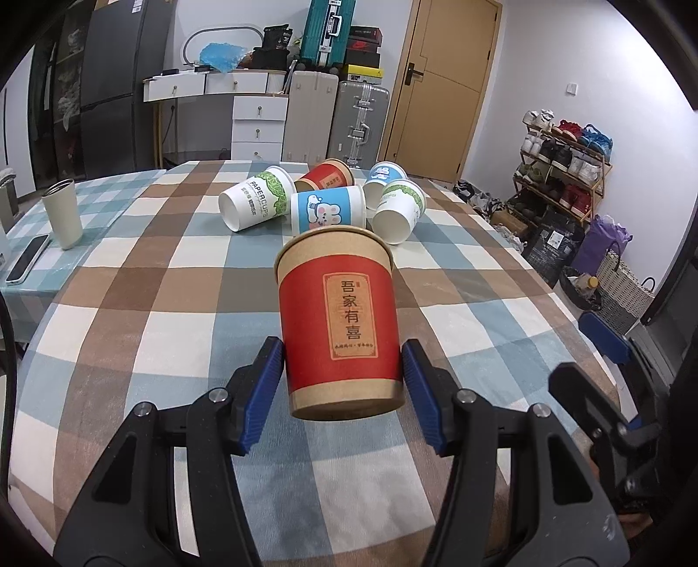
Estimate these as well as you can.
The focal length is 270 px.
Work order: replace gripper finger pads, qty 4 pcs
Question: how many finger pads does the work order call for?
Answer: The work order calls for 4 pcs.

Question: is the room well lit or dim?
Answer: Well lit

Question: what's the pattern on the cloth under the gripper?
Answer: Brown, white and blue-grey checks

Question: please estimate depth for the spot at 208,171
Give it in centimetres. Write numbers in words.
Answer: fifty-one centimetres

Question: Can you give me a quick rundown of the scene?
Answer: A black gripper with blue pads is holding a red and tan paper cup over a checked tablecloth. More paper cups are grouped further back on the table. Behind it are suitcases, a white drawer unit, a wooden door and a rack of shoes.

